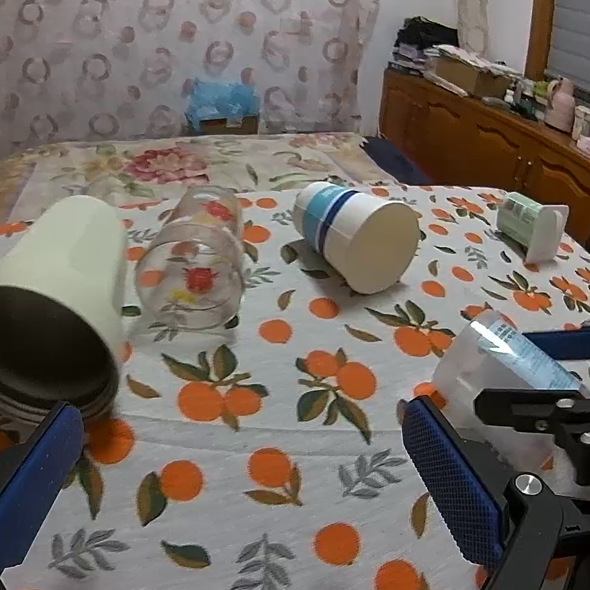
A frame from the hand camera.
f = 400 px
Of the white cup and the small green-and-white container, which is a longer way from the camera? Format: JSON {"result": "small green-and-white container"}
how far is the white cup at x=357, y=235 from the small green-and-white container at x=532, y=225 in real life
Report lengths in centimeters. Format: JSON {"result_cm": 22.0}
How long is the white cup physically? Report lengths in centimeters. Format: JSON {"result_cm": 9.8}
